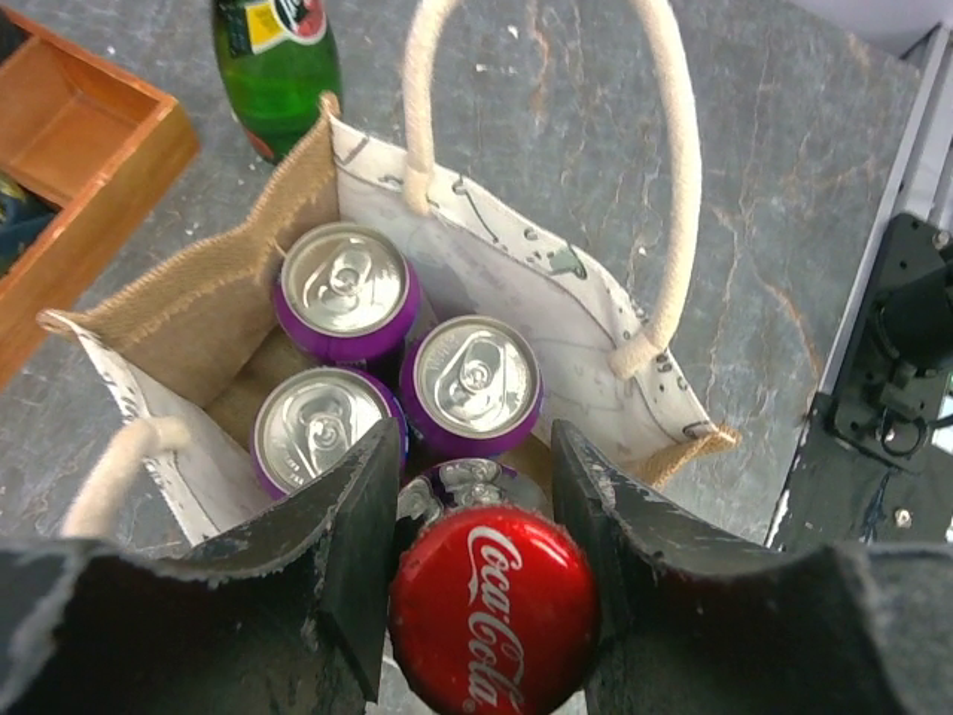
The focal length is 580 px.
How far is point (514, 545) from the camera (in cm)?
7.5
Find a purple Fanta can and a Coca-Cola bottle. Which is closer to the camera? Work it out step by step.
Purple Fanta can: at (471, 383), depth: about 24.7 cm
Coca-Cola bottle: at (495, 596), depth: about 8.5 cm
Depths: 8.5 < 24.7
Closer: Coca-Cola bottle
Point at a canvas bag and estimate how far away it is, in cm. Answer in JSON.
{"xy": [186, 346], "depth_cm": 24.9}
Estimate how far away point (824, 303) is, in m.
0.42
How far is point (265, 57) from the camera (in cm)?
29.7
